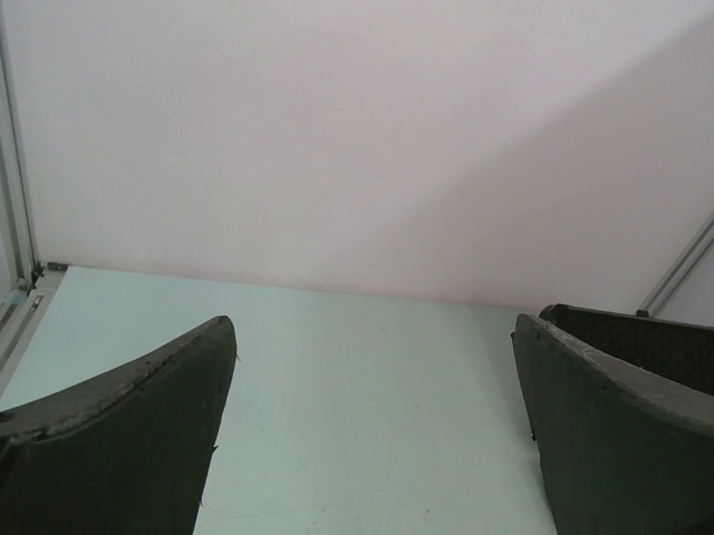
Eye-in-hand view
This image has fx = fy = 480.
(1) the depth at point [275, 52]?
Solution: About 0.616 metres
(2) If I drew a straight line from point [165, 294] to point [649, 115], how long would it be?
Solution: About 0.821 metres
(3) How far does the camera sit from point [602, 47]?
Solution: About 0.664 metres
